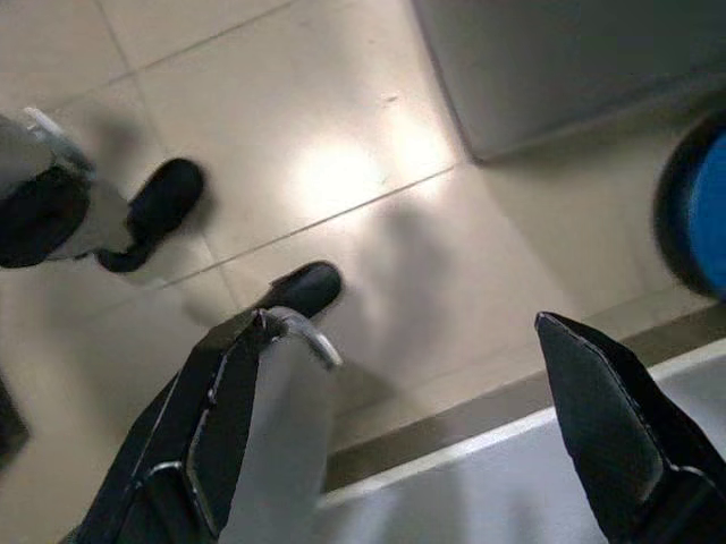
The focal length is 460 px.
[request] How far is the spot at pixel 523,385 from me, looking through this camera in cm? Number only.
[reply] 67.4
[request] What's the depth to the spot at pixel 459,222 in cm? Number only.
[reply] 64.2
[request] What distance separates the spot at pixel 492,160 from the camera in cm? Number only.
[reply] 63.6
[request] Using depth, how far is the spot at pixel 459,222 from the spot at pixel 664,294 in cm? Number only.
[reply] 31.8
